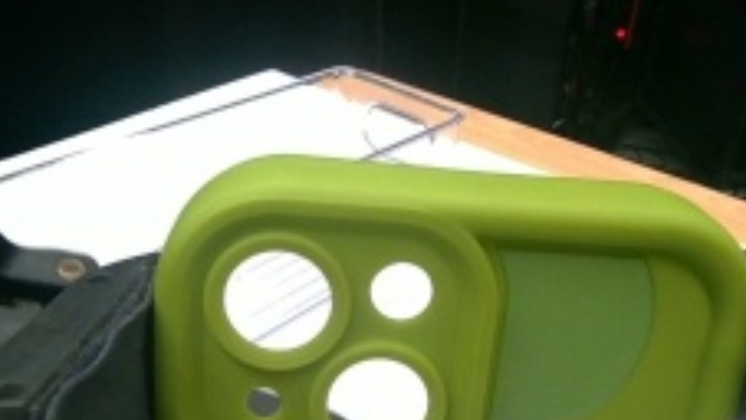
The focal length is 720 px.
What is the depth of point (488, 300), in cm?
8.1
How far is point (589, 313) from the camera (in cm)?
8.3
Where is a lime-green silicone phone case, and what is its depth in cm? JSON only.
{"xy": [451, 339], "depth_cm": 8.3}
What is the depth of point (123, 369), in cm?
7.2
